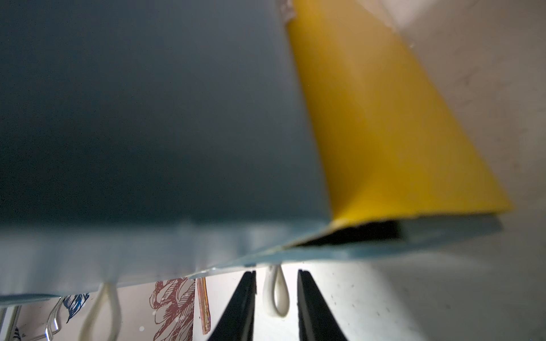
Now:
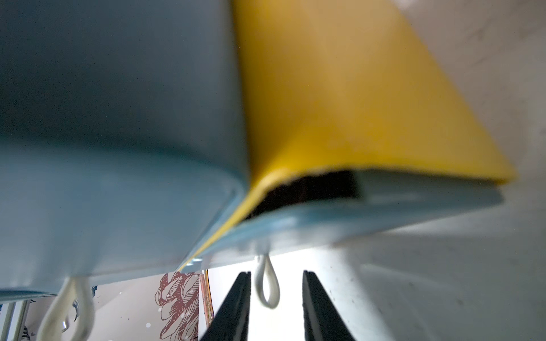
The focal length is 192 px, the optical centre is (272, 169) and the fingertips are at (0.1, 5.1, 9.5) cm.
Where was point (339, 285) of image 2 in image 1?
[340, 290]
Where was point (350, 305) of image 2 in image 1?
[350, 309]
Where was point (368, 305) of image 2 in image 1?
[367, 309]
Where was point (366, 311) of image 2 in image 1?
[365, 314]
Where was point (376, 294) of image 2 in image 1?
[375, 299]
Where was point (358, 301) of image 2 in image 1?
[357, 305]
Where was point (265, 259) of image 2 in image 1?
[276, 268]
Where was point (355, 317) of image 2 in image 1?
[354, 320]
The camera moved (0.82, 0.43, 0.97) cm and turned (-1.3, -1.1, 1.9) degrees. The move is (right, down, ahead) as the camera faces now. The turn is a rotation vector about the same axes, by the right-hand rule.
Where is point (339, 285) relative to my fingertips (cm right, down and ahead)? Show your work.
In image 1: (340, 290)
Lens distortion: small
With the camera's turn undone = (340, 290) rotated by (1.3, 1.1, -1.9) degrees = (347, 282)
Disparity in x = 347 - 339 = 8 px, too small to triangulate
Depth by eye ≈ 10.3 cm
Right of the camera ≈ 3.6 cm
Down from the camera ≈ 5.8 cm
Offset = (right, down, depth) - fingertips = (3.6, 5.8, 10.3) - (0.1, 5.1, 9.5) = (3.5, 0.7, 0.8) cm
Between the fingers? maybe
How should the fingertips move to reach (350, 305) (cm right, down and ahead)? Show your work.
In image 1: (350, 309)
Lens distortion: small
With the camera's turn undone = (350, 309) rotated by (1.3, 1.1, -1.9) degrees = (358, 301)
Disparity in x = 358 - 350 = 8 px, too small to triangulate
Depth by eye ≈ 9.7 cm
Right of the camera ≈ 3.9 cm
Down from the camera ≈ 6.4 cm
Offset = (right, down, depth) - fingertips = (3.9, 6.4, 9.7) - (0.1, 5.1, 9.5) = (3.8, 1.3, 0.2) cm
Between the fingers? maybe
